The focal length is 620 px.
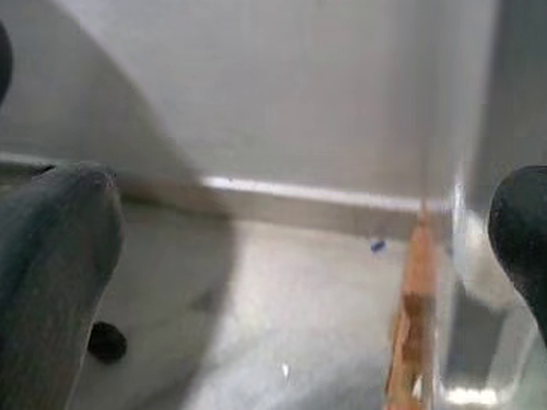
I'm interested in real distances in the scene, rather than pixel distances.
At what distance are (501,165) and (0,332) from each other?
0.12 metres

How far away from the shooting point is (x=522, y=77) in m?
0.12

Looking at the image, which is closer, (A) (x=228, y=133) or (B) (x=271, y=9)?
(B) (x=271, y=9)

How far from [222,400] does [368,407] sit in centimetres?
19.3

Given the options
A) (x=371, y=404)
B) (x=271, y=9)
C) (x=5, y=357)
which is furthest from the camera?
(x=371, y=404)

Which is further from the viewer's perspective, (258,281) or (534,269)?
(258,281)

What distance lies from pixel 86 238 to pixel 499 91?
0.09 metres

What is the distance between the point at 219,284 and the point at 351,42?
0.43 metres

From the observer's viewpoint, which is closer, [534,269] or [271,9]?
[534,269]

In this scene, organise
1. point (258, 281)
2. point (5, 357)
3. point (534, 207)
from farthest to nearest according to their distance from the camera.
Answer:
point (258, 281) → point (534, 207) → point (5, 357)

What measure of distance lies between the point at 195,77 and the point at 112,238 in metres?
0.70

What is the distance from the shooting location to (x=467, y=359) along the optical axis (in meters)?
0.23

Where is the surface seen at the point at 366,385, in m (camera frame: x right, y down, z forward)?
(0.121, 0.234, 0.813)

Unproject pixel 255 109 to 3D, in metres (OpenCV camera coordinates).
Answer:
(-0.025, -0.127, 0.799)

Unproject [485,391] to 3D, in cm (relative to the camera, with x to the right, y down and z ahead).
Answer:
(8.7, 7.6, 25.3)

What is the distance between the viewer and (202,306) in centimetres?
91.2

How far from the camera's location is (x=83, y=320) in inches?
3.44

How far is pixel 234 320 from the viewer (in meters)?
0.89

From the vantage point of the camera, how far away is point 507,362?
0.23 metres

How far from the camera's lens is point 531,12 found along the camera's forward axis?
0.360 feet

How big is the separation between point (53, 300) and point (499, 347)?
18.3 centimetres

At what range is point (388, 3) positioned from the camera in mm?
622

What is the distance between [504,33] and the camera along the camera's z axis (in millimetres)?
115
